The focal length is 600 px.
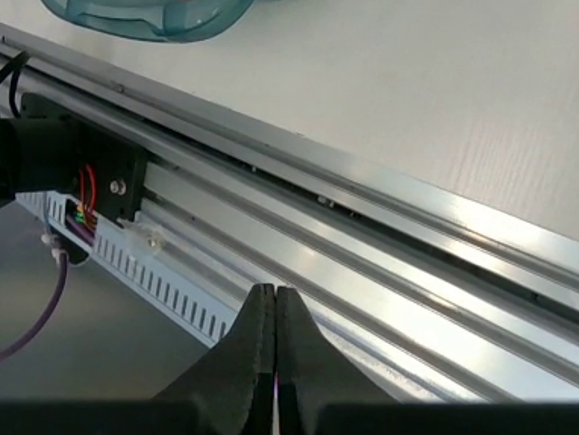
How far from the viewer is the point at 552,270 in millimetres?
280

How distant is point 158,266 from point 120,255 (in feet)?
0.17

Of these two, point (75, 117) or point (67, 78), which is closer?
point (75, 117)

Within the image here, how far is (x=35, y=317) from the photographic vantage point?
0.62 m

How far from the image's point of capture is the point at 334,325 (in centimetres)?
36.1

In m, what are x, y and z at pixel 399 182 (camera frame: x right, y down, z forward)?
(0.061, -0.019, 0.329)

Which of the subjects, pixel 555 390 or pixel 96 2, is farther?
pixel 96 2

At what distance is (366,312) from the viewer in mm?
345

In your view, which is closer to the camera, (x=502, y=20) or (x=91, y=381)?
(x=502, y=20)

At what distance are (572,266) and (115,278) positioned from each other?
372 mm

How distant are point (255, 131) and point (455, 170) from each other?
0.492 feet

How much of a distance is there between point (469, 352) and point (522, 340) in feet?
0.09

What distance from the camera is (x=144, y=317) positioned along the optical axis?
491 millimetres

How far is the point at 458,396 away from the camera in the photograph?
0.31m

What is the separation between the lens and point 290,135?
0.38 m

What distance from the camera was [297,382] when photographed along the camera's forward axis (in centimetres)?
8.7

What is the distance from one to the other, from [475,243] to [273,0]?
0.635 feet

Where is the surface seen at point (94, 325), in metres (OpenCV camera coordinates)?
(-0.180, 0.099, 0.544)

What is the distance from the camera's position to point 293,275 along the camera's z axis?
379 mm

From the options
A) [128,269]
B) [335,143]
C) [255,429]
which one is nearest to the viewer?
[255,429]

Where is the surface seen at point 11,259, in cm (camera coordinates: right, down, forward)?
(-30.7, 4.7, 64.9)

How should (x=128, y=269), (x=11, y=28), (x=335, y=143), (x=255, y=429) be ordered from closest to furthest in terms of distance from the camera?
(x=255, y=429), (x=335, y=143), (x=128, y=269), (x=11, y=28)

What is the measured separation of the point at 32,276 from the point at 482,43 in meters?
0.51
